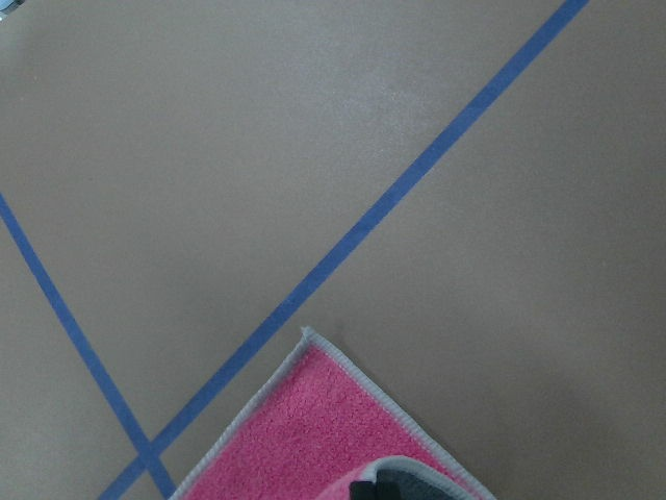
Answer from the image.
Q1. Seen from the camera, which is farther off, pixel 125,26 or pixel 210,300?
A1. pixel 125,26

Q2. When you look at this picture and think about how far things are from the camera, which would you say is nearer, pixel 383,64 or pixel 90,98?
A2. pixel 383,64

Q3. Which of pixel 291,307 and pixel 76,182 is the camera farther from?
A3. pixel 76,182

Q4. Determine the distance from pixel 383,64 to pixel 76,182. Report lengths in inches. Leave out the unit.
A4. 9.6

